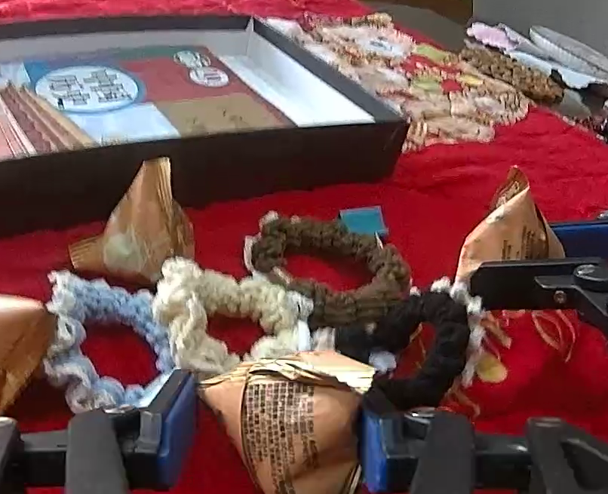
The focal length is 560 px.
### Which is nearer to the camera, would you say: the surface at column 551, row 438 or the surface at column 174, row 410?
The surface at column 551, row 438

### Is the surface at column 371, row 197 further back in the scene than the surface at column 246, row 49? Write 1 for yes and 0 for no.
0

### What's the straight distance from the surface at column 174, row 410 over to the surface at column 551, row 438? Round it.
8 cm

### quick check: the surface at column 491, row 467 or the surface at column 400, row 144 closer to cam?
The surface at column 491, row 467

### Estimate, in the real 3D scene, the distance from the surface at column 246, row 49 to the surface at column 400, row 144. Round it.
20 cm

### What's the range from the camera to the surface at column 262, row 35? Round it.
46 cm

